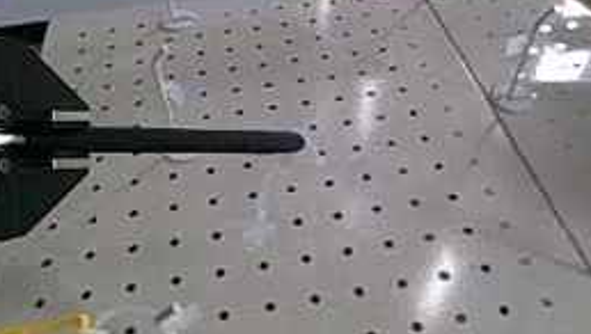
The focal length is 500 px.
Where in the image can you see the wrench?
(147,140)

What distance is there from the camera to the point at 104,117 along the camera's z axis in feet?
1.377

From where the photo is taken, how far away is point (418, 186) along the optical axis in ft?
1.222

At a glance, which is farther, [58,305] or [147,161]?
[147,161]

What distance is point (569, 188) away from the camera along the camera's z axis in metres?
0.372

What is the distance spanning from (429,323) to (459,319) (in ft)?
0.063

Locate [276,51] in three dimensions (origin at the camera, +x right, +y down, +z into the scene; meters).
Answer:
(-0.019, -0.112, 0.471)

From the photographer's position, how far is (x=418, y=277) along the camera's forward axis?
32.8 centimetres

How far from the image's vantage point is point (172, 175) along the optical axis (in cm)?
38.1

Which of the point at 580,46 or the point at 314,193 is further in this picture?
the point at 580,46

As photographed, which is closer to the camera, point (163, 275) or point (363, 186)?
point (163, 275)

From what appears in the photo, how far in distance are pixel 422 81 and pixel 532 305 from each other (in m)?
0.211

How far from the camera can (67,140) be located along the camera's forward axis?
0.131 metres

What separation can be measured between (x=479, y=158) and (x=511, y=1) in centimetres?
23.1

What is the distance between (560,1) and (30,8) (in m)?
0.574

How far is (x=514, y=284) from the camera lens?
325 mm

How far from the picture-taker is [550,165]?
0.385 meters

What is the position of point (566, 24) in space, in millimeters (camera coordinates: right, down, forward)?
(275, -146, 495)
